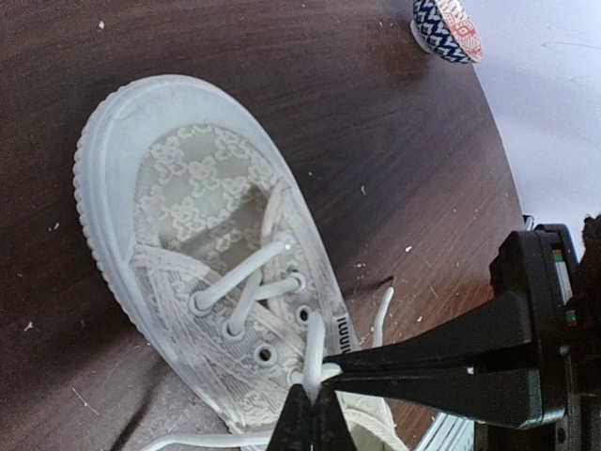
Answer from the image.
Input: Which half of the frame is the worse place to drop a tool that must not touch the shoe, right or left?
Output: Left.
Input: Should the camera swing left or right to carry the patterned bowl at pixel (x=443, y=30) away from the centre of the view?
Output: Left.
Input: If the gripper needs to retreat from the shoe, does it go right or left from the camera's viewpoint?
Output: Right.
